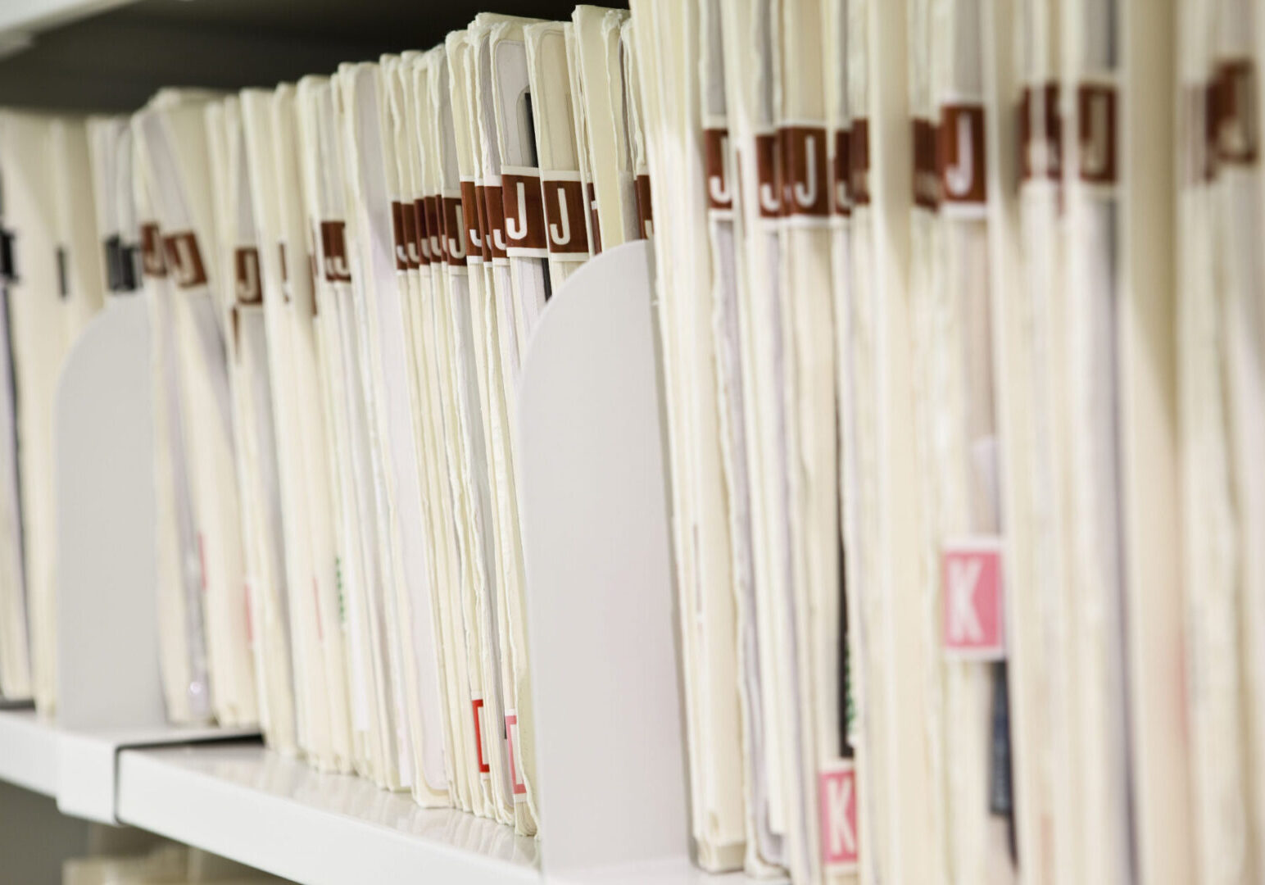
- lens-to-brown label seen at (1237, 113) distance (centimetres): 45.3
- farther from lens, the pink sticker seen at (973, 599) or the cream colored folder seen at (499, 420): cream colored folder
- the spot at pixel (125, 508) vs the spot at pixel (878, 541) nearer: spot at pixel (878, 541)
